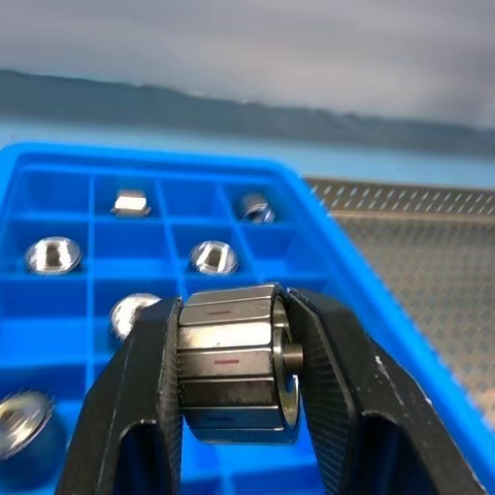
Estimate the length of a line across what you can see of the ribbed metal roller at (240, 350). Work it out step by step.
Physical size ~ 3.3 cm
Endpoints: (240, 289), (240, 441)
Size in the image = 441 - 289 = 152 px
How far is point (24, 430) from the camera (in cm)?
15.6
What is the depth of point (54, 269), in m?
0.234
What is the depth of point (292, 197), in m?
0.312
